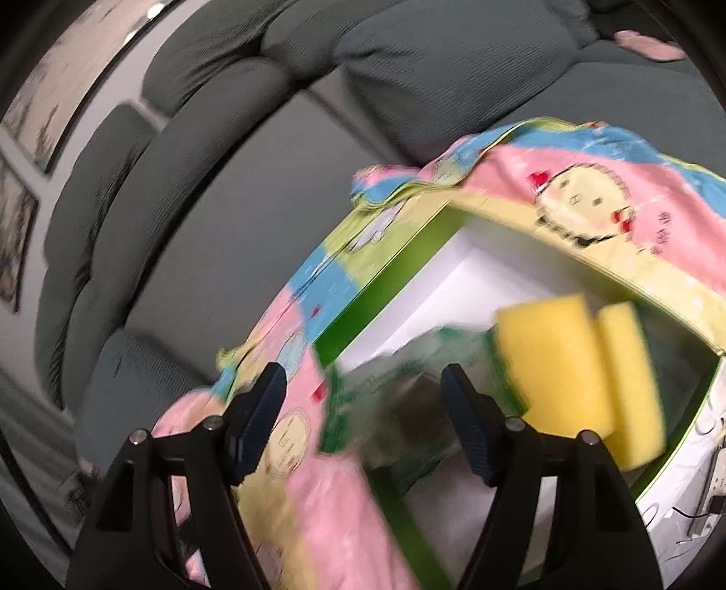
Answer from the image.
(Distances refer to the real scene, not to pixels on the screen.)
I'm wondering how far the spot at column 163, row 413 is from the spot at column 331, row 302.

Looks like 0.483 m.

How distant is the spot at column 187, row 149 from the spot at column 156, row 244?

It comes to 0.237 m.

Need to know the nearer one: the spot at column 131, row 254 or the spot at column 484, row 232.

The spot at column 484, row 232 is the nearer one.

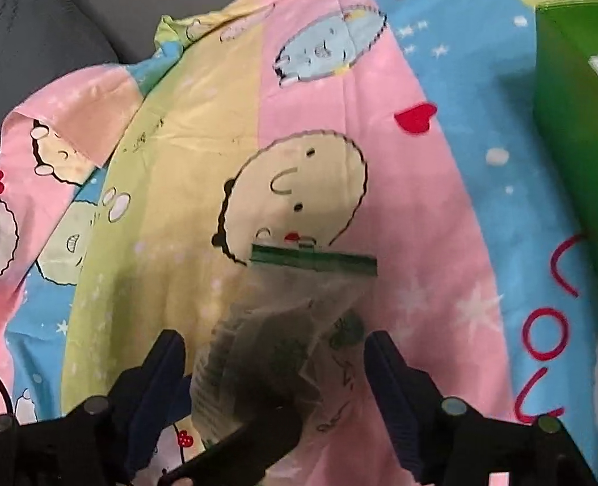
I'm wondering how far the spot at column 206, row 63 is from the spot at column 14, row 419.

Looks like 0.405 m.

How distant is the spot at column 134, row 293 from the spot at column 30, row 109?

It comes to 0.268 m.

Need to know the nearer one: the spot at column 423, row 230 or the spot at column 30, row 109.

The spot at column 423, row 230 is the nearer one.

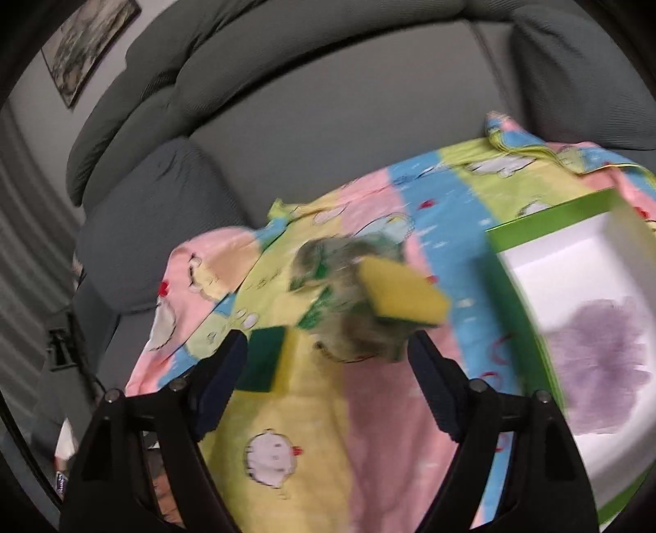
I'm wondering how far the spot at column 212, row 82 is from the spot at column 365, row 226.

Looks like 0.475 m.

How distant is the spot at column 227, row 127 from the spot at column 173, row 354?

It comes to 0.523 m.

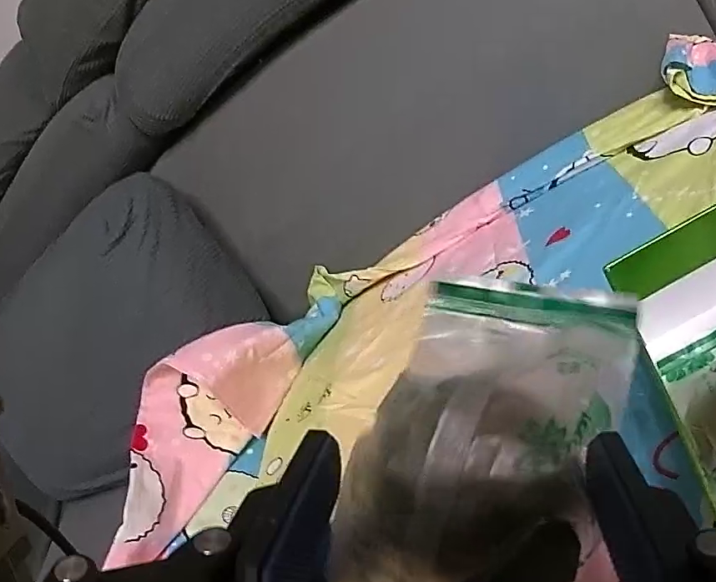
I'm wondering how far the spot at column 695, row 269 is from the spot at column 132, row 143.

Looks like 0.721 m.

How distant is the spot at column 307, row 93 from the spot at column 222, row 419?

It comes to 0.419 m.

